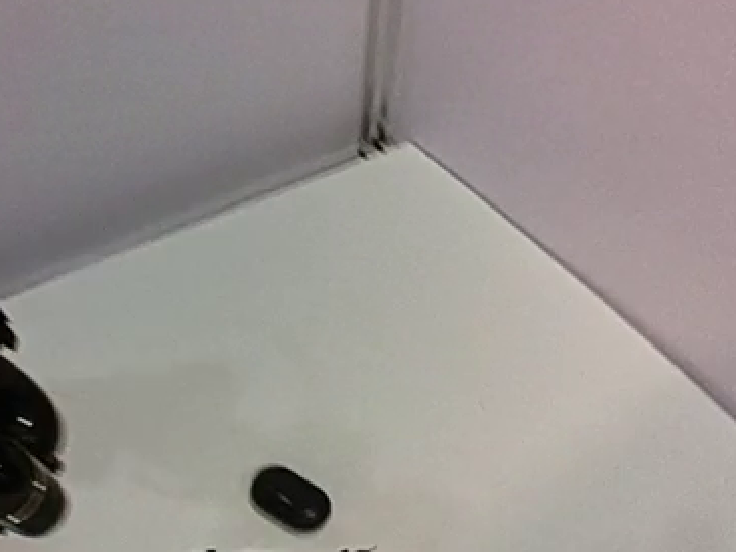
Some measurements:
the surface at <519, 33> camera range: 673 millimeters.
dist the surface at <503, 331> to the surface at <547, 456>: 145 millimeters.
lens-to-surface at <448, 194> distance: 832 millimeters.
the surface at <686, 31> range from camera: 521 millimeters.
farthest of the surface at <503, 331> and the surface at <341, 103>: The surface at <341, 103>.
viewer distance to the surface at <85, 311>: 647 millimeters.
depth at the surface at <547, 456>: 586 millimeters.
